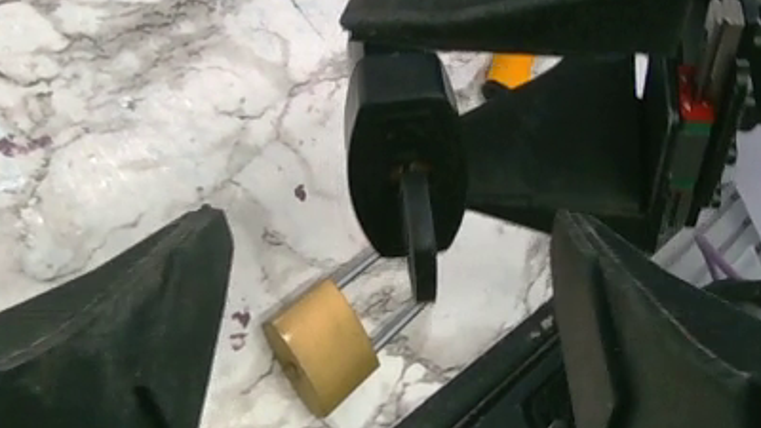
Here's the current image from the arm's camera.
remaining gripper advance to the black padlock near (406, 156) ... 28 mm
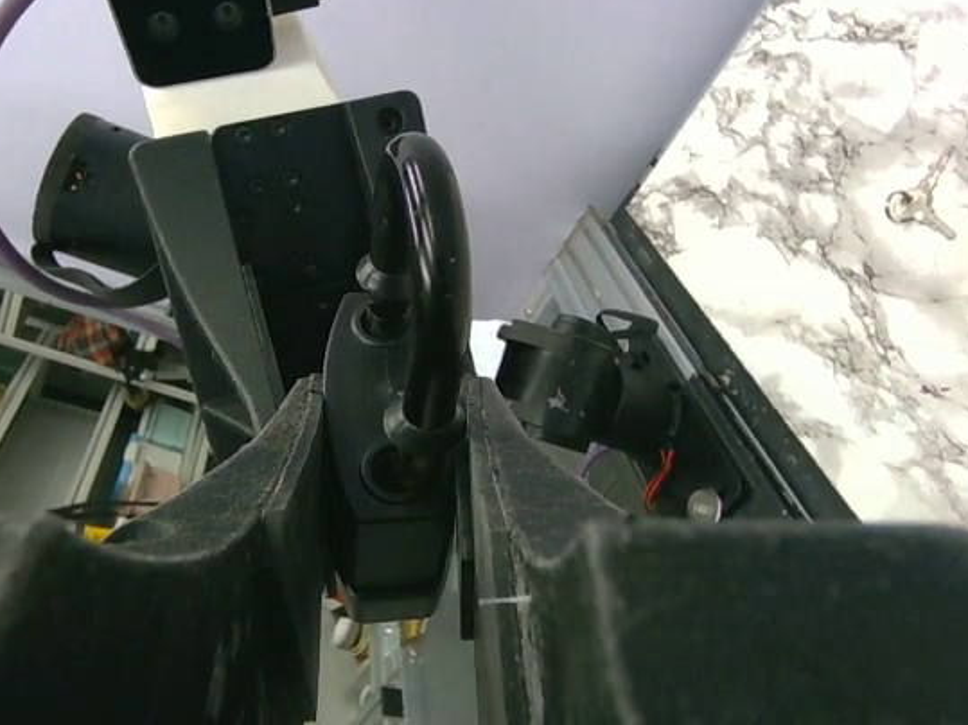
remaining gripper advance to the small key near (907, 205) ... 230 mm
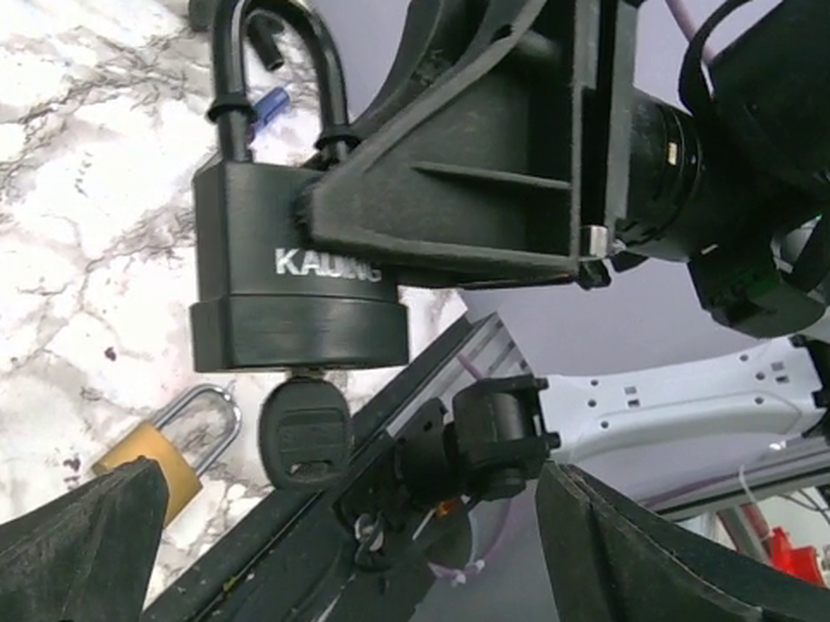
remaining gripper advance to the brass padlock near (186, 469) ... 155 mm
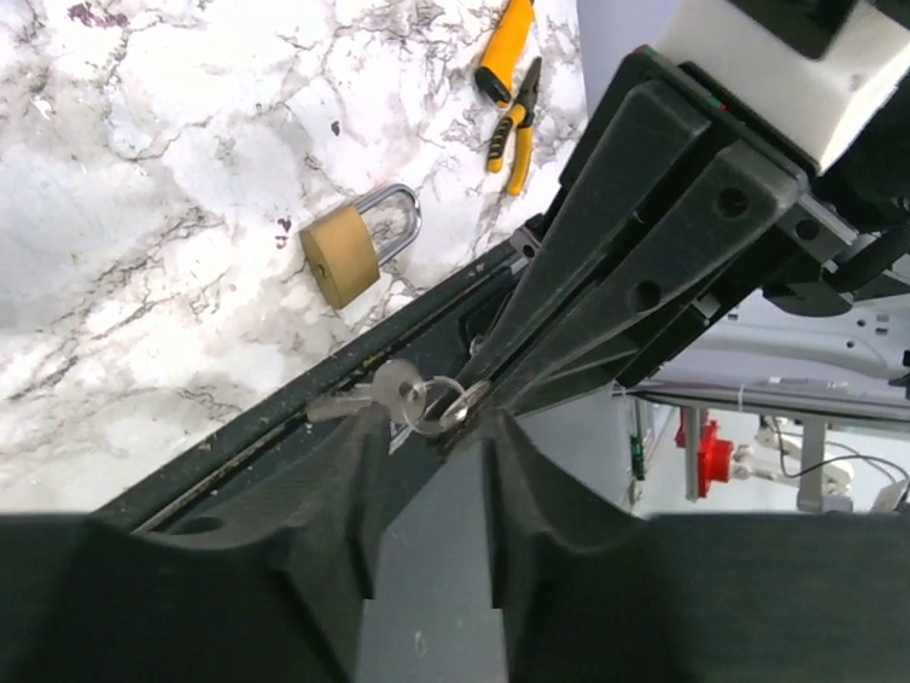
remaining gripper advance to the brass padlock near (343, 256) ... 196 mm
